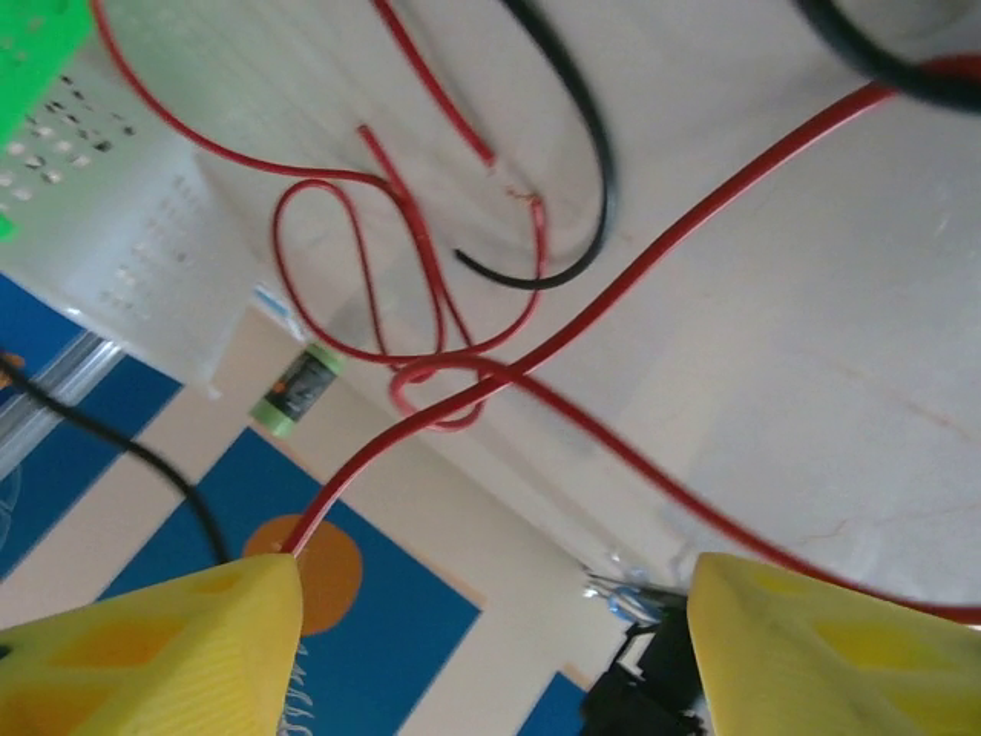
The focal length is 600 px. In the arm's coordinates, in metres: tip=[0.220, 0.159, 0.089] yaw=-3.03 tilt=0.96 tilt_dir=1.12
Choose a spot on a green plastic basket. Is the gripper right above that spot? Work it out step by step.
Green plastic basket: pixel (42, 31)
Where the gripper would land: (751, 231)
Error right in the picture ≈ -0.230 m
Error up in the picture ≈ -0.054 m, ignoring height (the point only appears above the landing spot because of the viewpoint)
Picture right, in the arm's axes = (cos(yaw), sin(yaw)) = (cos(-3.03), sin(-3.03)) = (-0.994, -0.111)
Picture up, in the arm's axes = (-sin(yaw), cos(yaw)) = (0.111, -0.994)
Move = error right · picture right + error up · picture up = -0.230 · (-0.994, -0.111) + (-0.054) · (0.111, -0.994) = (0.223, 0.079) m
New position = tip + move = (0.220, 0.159) + (0.223, 0.079) = (0.443, 0.238) m
Distance to move = √(0.223² + 0.079²) = 0.237 m
Lined up (within 0.02 m)? 0.237 ≥ 0.02, so no
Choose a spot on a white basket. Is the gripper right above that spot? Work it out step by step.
White basket: pixel (127, 244)
Where the gripper would land: (751, 231)
Error right in the picture ≈ -0.239 m
Error up in the picture ≈ -0.158 m
Picture right, in the arm's axes = (cos(yaw), sin(yaw)) = (cos(-3.03), sin(-3.03)) = (-0.994, -0.111)
Picture up, in the arm's axes = (-sin(yaw), cos(yaw)) = (0.111, -0.994)
Move = error right · picture right + error up · picture up = -0.239 · (-0.994, -0.111) + (-0.158) · (0.111, -0.994) = (0.220, 0.184) m
New position = tip + move = (0.220, 0.159) + (0.220, 0.184) = (0.440, 0.343) m
Distance to move = √(0.220² + 0.184²) = 0.287 m
Lined up (within 0.02 m)? 0.287 ≥ 0.02, so no
